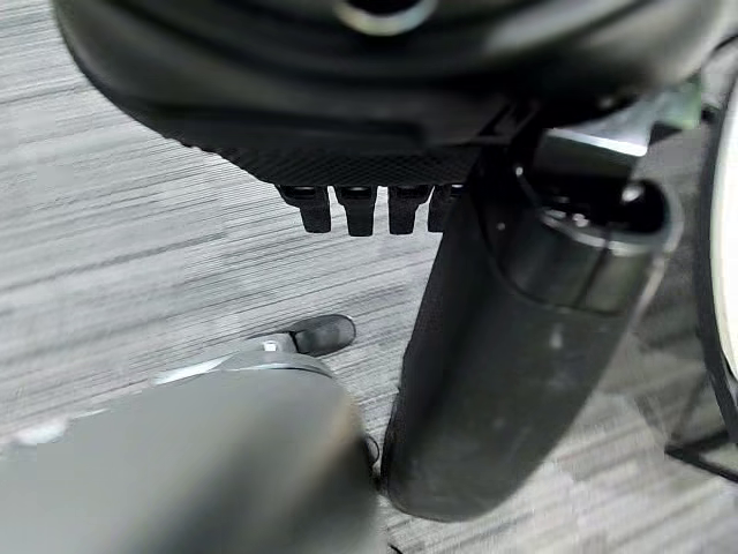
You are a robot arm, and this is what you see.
The spot at pixel 279,137 has a depth from the camera of 6.8 cm.
The depth of the spot at pixel 549,530 is 67.9 cm.
The spot at pixel 611,534 lies at roughly 70.1 cm from the camera.
The 3D distance between the spot at pixel 549,530 and the spot at pixel 422,315 comes to 82.0 cm.
The range from the camera to the spot at pixel 422,315 is 7.4 cm.
Along the optical axis, the spot at pixel 127,191 is offset behind the spot at pixel 646,143 by 52.1 cm.
As the crow flies, the spot at pixel 611,534 to the spot at pixel 127,191 is 110.0 cm.
Measured point to point, the spot at pixel 646,143 and the spot at pixel 623,410 are 83.8 cm apart.
